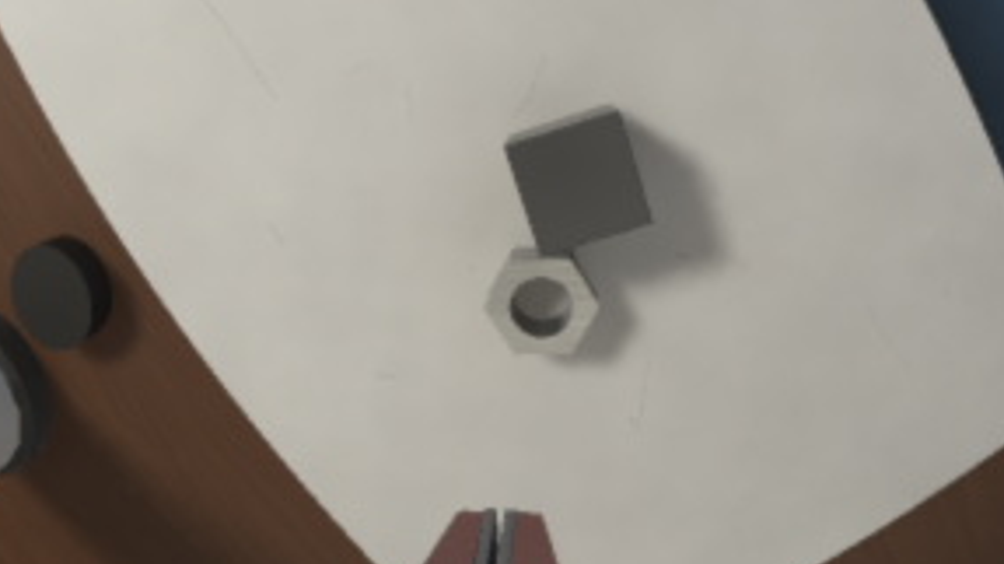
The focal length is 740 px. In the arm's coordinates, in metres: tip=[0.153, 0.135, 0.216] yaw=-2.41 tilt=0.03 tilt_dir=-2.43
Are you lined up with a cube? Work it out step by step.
Cube: pixel (578, 180)
Going straight down, the gripper lands at: (534, 223)
Gap right in the picture: about 0.016 m
Gap up in the picture: about 0.024 m
Picture right, in the arm's axes = (cos(yaw), sin(yaw)) = (cos(-2.41), sin(-2.41)) = (-0.744, -0.668)
Picture up, in the arm's axes = (-sin(yaw), cos(yaw)) = (0.668, -0.744)
Move = gap right * picture right + gap up * picture up = 0.016 * (-0.744, -0.668) + 0.024 * (0.668, -0.744) = (0.004, -0.029) m
New position = tip + move = (0.153, 0.135) + (0.004, -0.029) = (0.157, 0.106) m
Distance to move = sqrt(0.004^2 + (-0.029)^2) = 0.029 m
Lined up (within 0.02 m)? 0.029 >= 0.02, so no
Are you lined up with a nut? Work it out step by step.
Nut: pixel (540, 331)
Going straight down, the gripper lands at: (534, 223)
Gap right in the picture: about 0.002 m
Gap up in the picture: about -0.041 m
Picture right, in the arm's axes = (cos(yaw), sin(yaw)) = (cos(-2.41), sin(-2.41)) = (-0.744, -0.668)
Picture up, in the arm's axes = (-sin(yaw), cos(yaw)) = (0.668, -0.744)
Move = gap right * picture right + gap up * picture up = 0.002 * (-0.744, -0.668) + (-0.041) * (0.668, -0.744) = (-0.029, 0.029) m
New position = tip + move = (0.153, 0.135) + (-0.029, 0.029) = (0.124, 0.164) m
Distance to move = sqrt((-0.029)^2 + 0.029^2) = 0.041 m
Lined up (within 0.02 m)? 0.041 >= 0.02, so no
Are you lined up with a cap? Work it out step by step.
Cap: pixel (61, 292)
Going straight down, the gripper lands at: (534, 223)
Gap right in the picture: about -0.216 m
Gap up in the picture: about -0.028 m
Picture right, in the arm's axes = (cos(yaw), sin(yaw)) = (cos(-2.41), sin(-2.41)) = (-0.744, -0.668)
Picture up, in the arm's axes = (-sin(yaw), cos(yaw)) = (0.668, -0.744)
Move = gap right * picture right + gap up * picture up = -0.216 * (-0.744, -0.668) + (-0.028) * (0.668, -0.744) = (0.142, 0.165) m
New position = tip + move = (0.153, 0.135) + (0.142, 0.165) = (0.295, 0.300) m
Distance to move = sqrt(0.142^2 + 0.165^2) = 0.218 m
Lined up (within 0.02 m)? 0.218 >= 0.02, so no
